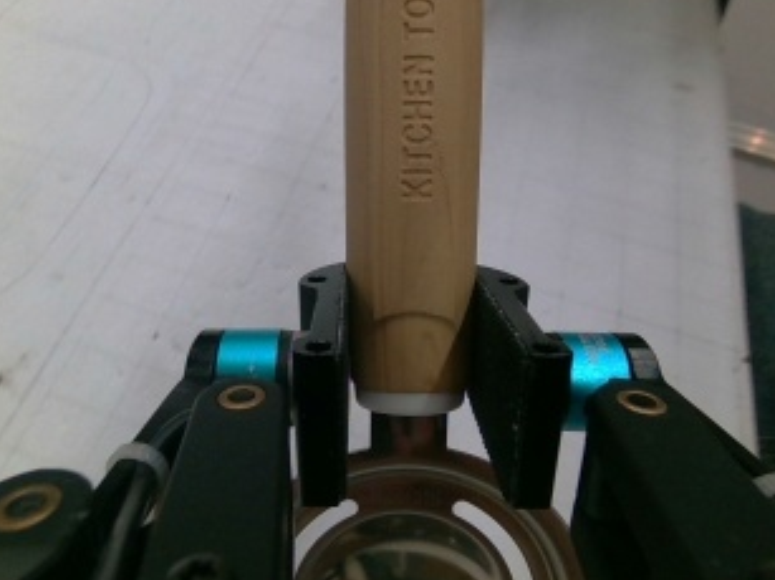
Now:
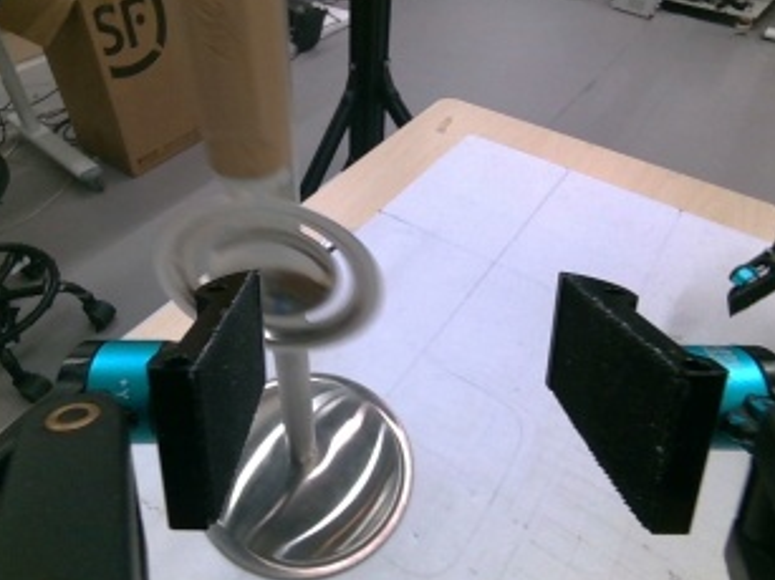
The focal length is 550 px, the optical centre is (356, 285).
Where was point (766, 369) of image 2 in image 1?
on the gripper
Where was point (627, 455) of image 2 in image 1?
on the gripper
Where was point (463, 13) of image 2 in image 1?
out of view
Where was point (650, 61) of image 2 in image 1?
out of view
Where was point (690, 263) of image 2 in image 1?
out of view
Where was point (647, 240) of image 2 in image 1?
out of view
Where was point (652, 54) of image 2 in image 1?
out of view
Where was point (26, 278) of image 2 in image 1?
out of view
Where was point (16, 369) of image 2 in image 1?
out of view
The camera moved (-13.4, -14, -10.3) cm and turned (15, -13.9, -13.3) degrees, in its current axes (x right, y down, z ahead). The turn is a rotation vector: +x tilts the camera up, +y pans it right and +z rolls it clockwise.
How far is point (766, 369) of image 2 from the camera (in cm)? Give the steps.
Match in image 1: it moves with the camera, so can't triangulate
Estimated depth ≈ 7.5 cm
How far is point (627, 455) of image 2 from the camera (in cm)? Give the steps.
Match in image 1: it moves with the camera, so can't triangulate
Estimated depth ≈ 8.1 cm
